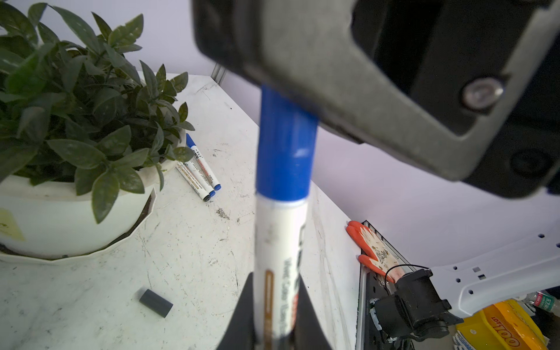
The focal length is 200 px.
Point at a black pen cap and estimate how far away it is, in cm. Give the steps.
Pixel: (156, 302)
Endpoints: (143, 294), (169, 311)
Size in the image = sqrt((169 - 143)**2 + (311 - 294)**2) = 31 px
Actual size ~ 3.4 cm
Distance = focal length * actual size / size in the image = 200 * 3.4 / 31 = 21.9 cm
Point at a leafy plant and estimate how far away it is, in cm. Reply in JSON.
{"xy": [76, 105], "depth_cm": 13.1}
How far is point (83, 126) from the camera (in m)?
0.138
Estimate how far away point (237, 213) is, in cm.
37.9
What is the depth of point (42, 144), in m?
0.113
